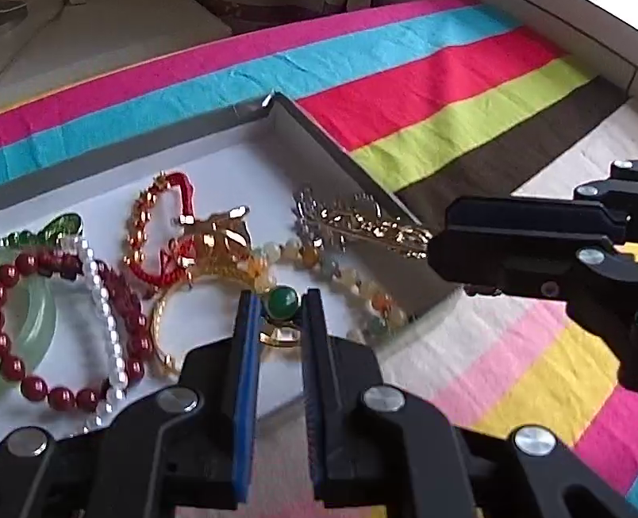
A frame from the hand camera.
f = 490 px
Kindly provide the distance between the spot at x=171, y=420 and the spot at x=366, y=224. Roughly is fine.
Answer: ~18 centimetres.
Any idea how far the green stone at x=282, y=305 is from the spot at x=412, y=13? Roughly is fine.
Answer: ~44 centimetres.
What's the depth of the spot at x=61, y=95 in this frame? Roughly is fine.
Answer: ~32 centimetres.
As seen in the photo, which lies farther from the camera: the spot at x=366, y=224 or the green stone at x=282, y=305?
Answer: The spot at x=366, y=224.
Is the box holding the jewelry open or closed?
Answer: The box is open.
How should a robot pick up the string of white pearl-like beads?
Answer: Grip gently and lift slowly without pulling.
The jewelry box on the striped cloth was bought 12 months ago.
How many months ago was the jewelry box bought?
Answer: The jewelry box was bought 12 months ago.
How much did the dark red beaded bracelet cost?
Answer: The photo can't show what the bracelet cost, so I can't tell.
